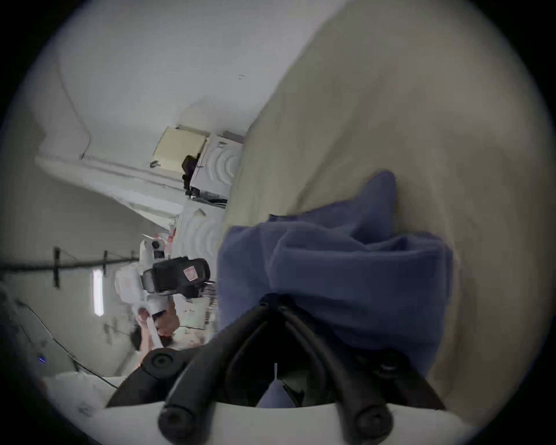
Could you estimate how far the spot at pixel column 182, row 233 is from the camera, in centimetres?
106.4 cm
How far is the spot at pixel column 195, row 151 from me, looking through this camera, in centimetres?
118.4 cm
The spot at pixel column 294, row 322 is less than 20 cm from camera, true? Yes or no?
yes
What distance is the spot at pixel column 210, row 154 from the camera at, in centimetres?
122.7 cm
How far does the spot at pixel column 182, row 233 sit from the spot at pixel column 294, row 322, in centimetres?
121.3 cm
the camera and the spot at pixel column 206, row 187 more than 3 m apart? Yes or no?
no
